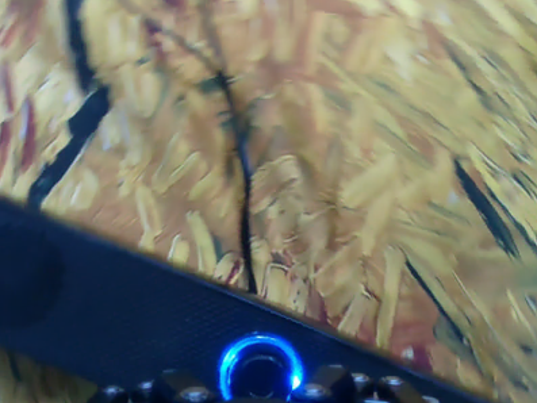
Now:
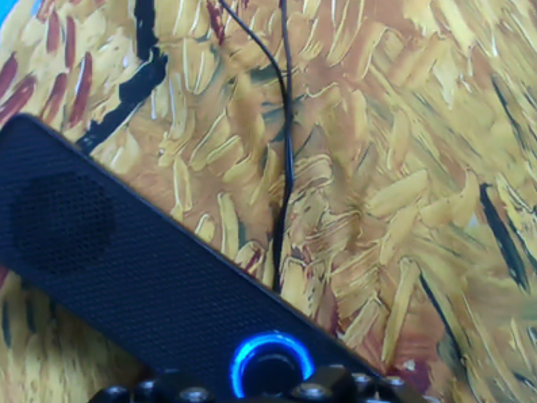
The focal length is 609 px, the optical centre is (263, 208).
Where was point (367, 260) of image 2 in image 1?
[349, 254]
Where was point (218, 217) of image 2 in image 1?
[190, 235]
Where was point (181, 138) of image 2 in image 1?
[140, 164]
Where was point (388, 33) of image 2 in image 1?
[332, 19]
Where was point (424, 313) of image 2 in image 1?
[415, 298]
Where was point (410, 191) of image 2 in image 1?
[382, 177]
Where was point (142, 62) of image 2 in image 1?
[86, 94]
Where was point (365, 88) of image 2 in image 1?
[319, 80]
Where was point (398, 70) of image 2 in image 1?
[349, 56]
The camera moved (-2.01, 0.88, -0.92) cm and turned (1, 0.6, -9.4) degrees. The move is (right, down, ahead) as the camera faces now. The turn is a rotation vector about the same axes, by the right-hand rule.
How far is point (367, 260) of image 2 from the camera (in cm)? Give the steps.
Same point in image 1: (349, 254)
Lens distortion: small
Corrected for the turn = (349, 254) rotated by (-1, -0.6, 9.4) degrees = (333, 278)
Disparity in x = 333 - 367 = -34 px
Pixels from centre = 333 - 263 = 70 px
Depth = (focal length * move right - pixels from centre * move ahead) / disparity = (609 * (-2.01) - 70 * (-0.92)) / (-34) = (-1224.09 - (-64.4)) / (-34) = -1159.69 / (-34) = 34.1 cm
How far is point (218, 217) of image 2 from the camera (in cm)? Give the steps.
Same point in image 1: (190, 235)
Lens distortion: small
Corrected for the turn = (190, 235) rotated by (-1, -0.6, 9.4) degrees = (179, 233)
Disparity in x = 179 - 218 = -39 px
Pixels from centre = 179 - 263 = -84 px
Depth = (focal length * move right - pixels from centre * move ahead) / disparity = (609 * (-2.01) - (-84) * (-0.92)) / (-39) = (-1224.09 - 77.28) / (-39) = -1301.37 / (-39) = 33.4 cm
